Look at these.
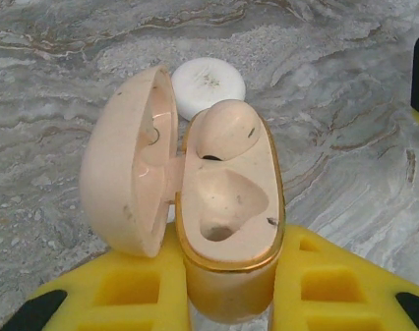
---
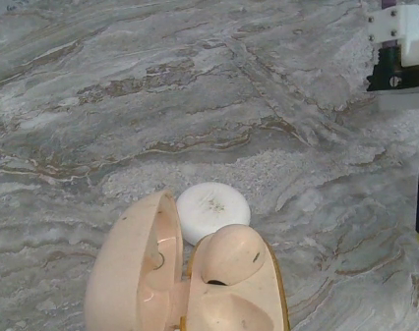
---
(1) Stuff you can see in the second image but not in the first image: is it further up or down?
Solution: up
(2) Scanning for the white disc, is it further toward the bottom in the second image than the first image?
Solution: yes
